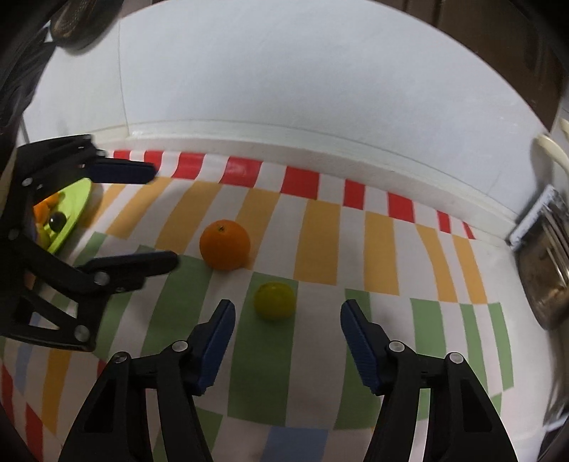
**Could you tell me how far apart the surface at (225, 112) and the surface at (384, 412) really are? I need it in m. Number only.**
0.301

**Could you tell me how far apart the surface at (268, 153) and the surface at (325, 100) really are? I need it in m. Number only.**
0.096

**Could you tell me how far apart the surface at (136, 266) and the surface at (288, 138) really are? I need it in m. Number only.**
0.223

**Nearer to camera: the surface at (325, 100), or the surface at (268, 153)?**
surface at (325, 100)

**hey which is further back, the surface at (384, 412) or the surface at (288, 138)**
surface at (288, 138)

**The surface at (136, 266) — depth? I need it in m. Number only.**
0.092

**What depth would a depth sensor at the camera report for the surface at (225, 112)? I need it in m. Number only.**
0.229

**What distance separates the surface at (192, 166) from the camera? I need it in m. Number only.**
0.257

